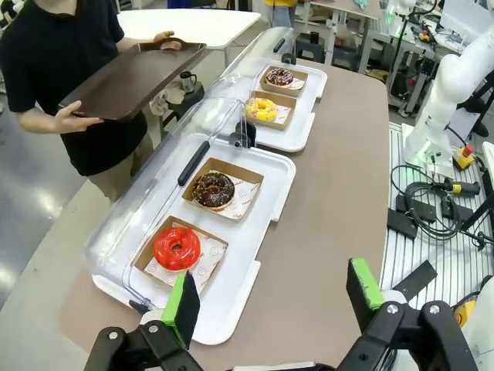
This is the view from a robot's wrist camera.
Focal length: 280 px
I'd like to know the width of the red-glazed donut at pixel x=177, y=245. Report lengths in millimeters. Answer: ~89 millimetres
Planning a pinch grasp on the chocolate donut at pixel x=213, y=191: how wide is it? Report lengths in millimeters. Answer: ~92 millimetres
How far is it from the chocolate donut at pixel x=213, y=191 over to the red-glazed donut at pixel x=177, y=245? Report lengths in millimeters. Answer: ~145 millimetres
